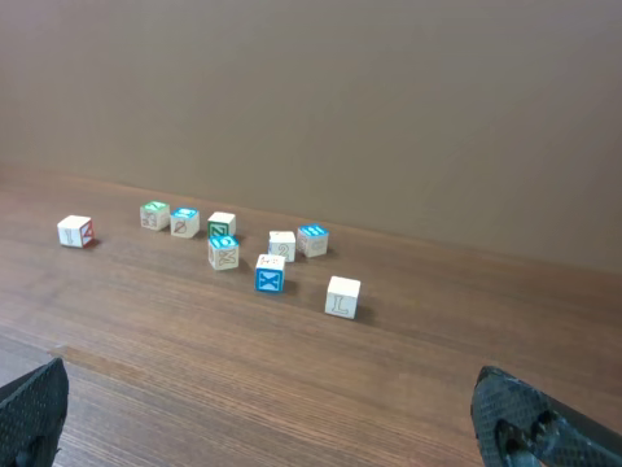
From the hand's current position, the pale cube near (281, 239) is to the right.
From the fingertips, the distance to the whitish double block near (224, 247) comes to 40.1 cm.
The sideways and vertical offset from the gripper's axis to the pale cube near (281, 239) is 1.1 cm to the right and 15.4 cm down.
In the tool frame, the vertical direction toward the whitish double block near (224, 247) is down.
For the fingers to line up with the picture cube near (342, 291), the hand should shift 7.0 cm to the right.
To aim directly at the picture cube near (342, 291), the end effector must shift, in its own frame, down.
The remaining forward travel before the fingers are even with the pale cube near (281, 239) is 40.0 cm.
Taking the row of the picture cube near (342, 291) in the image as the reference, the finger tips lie below it.
